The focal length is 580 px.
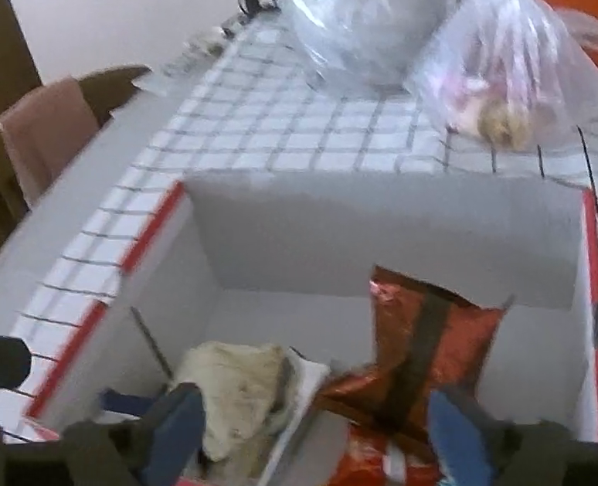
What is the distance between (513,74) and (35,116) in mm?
683

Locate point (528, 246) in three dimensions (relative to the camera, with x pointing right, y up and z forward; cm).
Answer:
(14.5, -0.1, 34.5)

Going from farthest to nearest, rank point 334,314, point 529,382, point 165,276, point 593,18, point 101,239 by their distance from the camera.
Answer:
point 101,239
point 593,18
point 334,314
point 165,276
point 529,382

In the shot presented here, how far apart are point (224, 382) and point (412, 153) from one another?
323 millimetres

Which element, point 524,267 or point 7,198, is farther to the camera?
point 7,198

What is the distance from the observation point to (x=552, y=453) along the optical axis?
0.077 metres

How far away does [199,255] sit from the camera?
421 millimetres

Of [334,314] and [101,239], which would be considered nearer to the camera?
[334,314]

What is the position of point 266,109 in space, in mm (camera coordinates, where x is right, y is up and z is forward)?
(-41, 163, 689)

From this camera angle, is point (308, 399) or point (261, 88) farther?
point (261, 88)

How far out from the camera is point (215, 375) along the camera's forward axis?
30.1 centimetres

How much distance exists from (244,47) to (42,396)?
66.4 cm

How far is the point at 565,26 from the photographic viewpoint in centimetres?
44.4

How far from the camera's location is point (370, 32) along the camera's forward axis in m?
0.608

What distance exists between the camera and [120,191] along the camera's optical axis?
60.4cm

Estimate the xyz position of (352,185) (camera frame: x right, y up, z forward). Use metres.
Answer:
(0.034, 0.036, 0.361)

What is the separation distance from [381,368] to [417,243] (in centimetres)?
11.5

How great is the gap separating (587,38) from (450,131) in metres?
0.172

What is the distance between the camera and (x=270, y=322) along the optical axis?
1.377ft

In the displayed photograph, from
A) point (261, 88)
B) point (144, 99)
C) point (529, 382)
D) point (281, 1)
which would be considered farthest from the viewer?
point (144, 99)

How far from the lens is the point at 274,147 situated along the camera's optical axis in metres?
0.616

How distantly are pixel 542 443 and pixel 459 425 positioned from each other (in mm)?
21

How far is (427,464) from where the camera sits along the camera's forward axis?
278mm
